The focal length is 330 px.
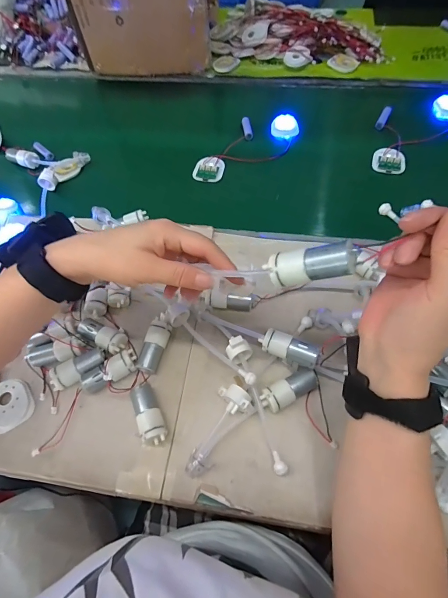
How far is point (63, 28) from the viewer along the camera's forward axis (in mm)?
756

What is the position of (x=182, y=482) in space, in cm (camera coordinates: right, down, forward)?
(-4.1, 18.2, 32.8)

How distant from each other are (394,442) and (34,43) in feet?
3.39

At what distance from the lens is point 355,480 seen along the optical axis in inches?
10.06

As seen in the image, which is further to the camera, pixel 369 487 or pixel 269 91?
pixel 269 91

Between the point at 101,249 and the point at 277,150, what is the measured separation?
0.44 meters

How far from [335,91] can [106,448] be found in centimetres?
71.7

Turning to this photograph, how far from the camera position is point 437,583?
0.24m

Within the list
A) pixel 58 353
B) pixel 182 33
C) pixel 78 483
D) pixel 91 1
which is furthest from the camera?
pixel 182 33

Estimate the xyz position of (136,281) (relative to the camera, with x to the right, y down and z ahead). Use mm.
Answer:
(-70, -14, 265)

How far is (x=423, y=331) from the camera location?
0.20 meters

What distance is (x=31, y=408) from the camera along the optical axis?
0.38 metres

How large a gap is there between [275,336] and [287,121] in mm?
450

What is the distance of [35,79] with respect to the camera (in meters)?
0.79

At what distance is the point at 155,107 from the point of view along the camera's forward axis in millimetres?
809

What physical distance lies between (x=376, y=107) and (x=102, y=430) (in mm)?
700

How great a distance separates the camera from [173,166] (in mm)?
919

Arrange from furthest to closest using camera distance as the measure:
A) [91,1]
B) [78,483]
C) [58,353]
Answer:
[91,1] > [58,353] > [78,483]

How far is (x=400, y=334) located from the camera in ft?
0.69

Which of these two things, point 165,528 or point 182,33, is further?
point 182,33

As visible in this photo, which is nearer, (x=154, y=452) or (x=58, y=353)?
(x=154, y=452)

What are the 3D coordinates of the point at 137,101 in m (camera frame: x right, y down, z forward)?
(-0.207, -0.474, 0.793)

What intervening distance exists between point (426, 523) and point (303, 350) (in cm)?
16.4
